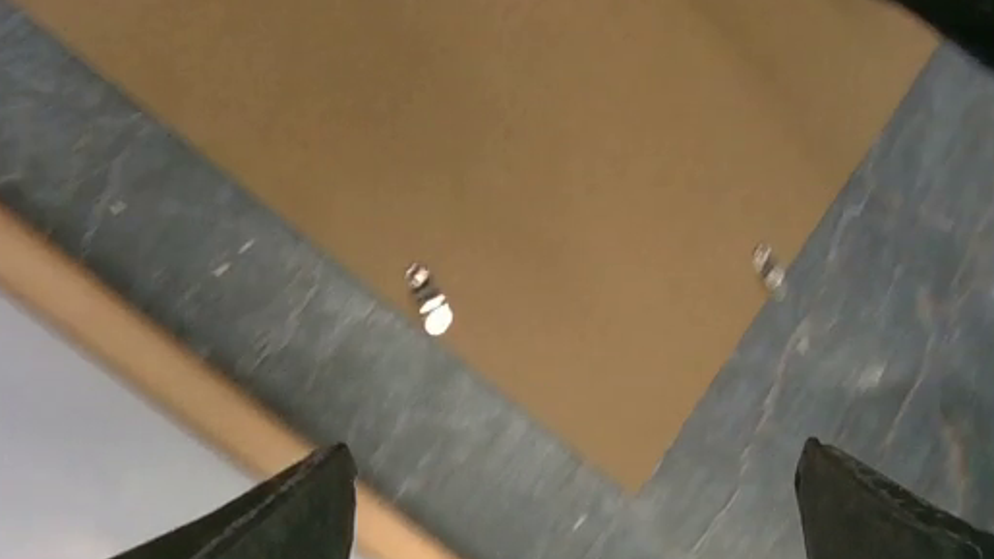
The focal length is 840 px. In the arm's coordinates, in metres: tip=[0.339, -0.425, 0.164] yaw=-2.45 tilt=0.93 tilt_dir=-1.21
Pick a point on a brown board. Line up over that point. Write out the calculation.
Brown board: pixel (548, 93)
Going straight down, the gripper lands at: (406, 406)
Offset right in the picture ≈ 0.050 m
Offset up in the picture ≈ 0.111 m
Picture right, in the arm's axes = (cos(yaw), sin(yaw)) = (cos(-2.45), sin(-2.45)) = (-0.770, -0.638)
Picture up, in the arm's axes = (-sin(yaw), cos(yaw)) = (0.638, -0.770)
Move = offset right · picture right + offset up · picture up = 0.050 · (-0.770, -0.638) + 0.111 · (0.638, -0.770) = (0.032, -0.117) m
Target = tip + move = (0.339, -0.425) + (0.032, -0.117) = (0.371, -0.542) m
Distance to move = √(0.032² + (-0.117)²) = 0.121 m
Lined up before moving (within 0.02 m)? 0.121 ≥ 0.02, so no
